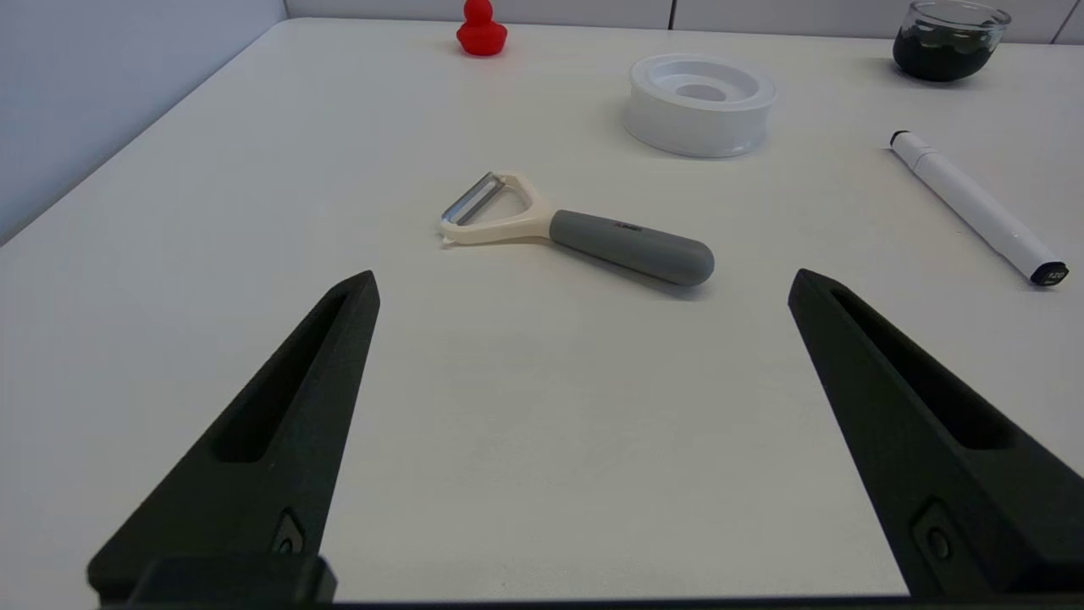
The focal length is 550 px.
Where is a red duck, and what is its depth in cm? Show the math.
Position in the image: (482, 32)
Edges: (459, 28), (506, 28)
Size in pixels = 506 − 459 = 47 px
Real size ≈ 4.2 cm
Distance from the camera = focal length × real size / size in pixels = 550 × 4.2 / 47 = 49.1 cm
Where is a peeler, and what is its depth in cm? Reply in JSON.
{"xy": [631, 245], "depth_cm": 27.2}
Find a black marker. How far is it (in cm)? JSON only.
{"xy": [973, 202], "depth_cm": 31.7}
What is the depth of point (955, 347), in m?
0.247
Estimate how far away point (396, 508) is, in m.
0.185
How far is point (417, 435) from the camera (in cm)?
20.7
